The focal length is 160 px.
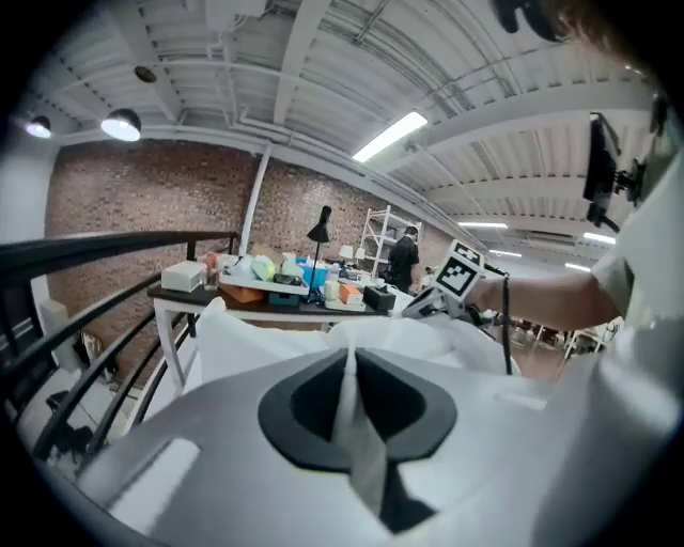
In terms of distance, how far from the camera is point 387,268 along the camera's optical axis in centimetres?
220.5

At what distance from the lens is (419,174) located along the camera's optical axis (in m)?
2.929

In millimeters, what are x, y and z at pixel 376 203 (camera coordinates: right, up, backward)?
(645, 1426, -3319)

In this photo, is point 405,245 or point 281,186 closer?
point 405,245

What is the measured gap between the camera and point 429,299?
285 mm

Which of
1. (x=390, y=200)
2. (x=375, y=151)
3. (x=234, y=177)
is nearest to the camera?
(x=375, y=151)

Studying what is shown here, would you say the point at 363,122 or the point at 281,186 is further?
the point at 281,186

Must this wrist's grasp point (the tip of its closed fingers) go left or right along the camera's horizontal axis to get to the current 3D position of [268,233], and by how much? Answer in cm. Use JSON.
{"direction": "left", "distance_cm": 130.8}

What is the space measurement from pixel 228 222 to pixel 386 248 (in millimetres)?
3007

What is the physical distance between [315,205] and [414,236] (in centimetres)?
177.2

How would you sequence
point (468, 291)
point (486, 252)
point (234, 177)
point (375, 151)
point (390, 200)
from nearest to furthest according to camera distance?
point (468, 291) → point (375, 151) → point (234, 177) → point (390, 200) → point (486, 252)

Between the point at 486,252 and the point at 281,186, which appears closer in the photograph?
the point at 281,186

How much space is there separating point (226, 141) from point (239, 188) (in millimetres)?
881

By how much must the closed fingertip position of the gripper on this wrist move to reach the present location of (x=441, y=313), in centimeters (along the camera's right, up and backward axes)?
(17.1, -3.0, -16.5)

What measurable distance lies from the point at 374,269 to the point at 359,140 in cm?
226.4

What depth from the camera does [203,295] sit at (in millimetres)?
558

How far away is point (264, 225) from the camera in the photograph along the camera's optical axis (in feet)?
8.099

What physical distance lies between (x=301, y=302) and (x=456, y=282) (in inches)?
27.06

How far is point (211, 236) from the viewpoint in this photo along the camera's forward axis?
1.262m

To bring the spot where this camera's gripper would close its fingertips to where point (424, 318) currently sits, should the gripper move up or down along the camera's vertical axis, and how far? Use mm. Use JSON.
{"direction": "down", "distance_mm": 40}

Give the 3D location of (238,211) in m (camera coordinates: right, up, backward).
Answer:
(-1.737, 0.946, -2.248)

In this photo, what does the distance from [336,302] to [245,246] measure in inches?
84.03

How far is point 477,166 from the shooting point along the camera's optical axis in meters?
2.037

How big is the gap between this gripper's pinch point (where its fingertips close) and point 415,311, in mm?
234

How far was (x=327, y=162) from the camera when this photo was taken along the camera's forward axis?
267.6cm

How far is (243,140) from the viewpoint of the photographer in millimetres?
1953

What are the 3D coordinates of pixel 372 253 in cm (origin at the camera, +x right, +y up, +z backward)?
(55.2, 34.1, -343.8)
